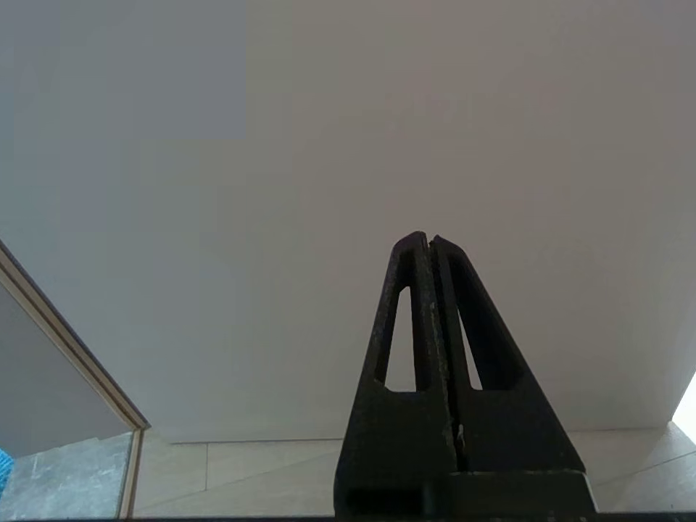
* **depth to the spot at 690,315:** 24.2 inches
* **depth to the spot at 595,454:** 30.6 inches
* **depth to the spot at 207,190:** 21.8 inches
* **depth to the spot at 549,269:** 23.0 inches
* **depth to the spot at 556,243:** 22.0 inches
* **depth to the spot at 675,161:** 18.7 inches
